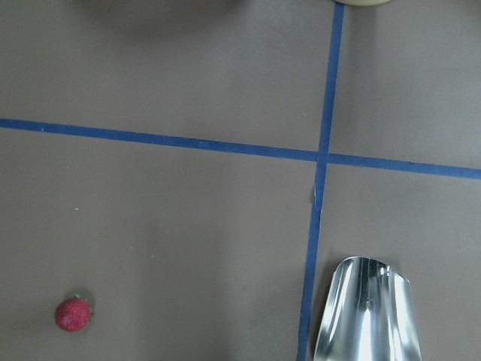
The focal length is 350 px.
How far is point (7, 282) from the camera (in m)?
0.353
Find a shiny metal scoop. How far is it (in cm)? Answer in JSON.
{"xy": [368, 325], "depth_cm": 32.7}
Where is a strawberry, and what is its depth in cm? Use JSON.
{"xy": [74, 311], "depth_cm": 32.6}
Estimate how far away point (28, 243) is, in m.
0.353
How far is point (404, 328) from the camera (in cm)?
32.7
